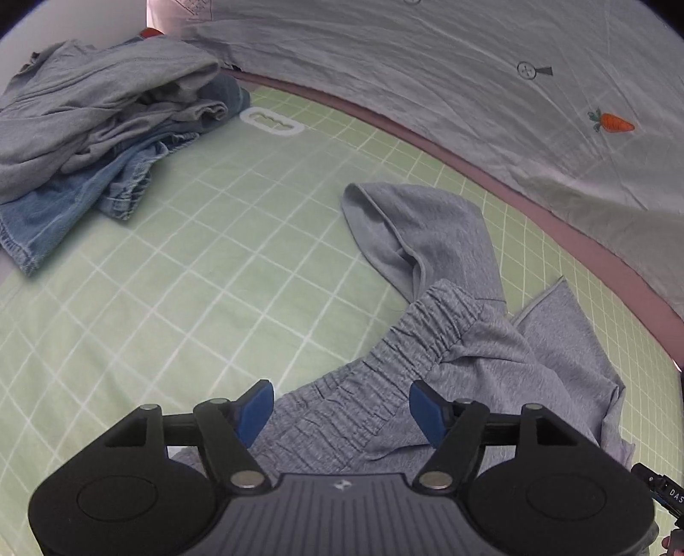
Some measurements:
- Going by depth from the camera, is pixel <239, 131> the nearer one relative to the green checked mat at <179, 291>?
- No.
- How much distance separates the camera from pixel <436, 374>?
- Roughly 223 mm.
- Which one is more in the foreground, pixel <82, 320> or pixel <566, 87>?
- Pixel <82, 320>.
- If I'm looking through this camera, how far away is pixel <415, 446>?
- Roughly 196 mm.
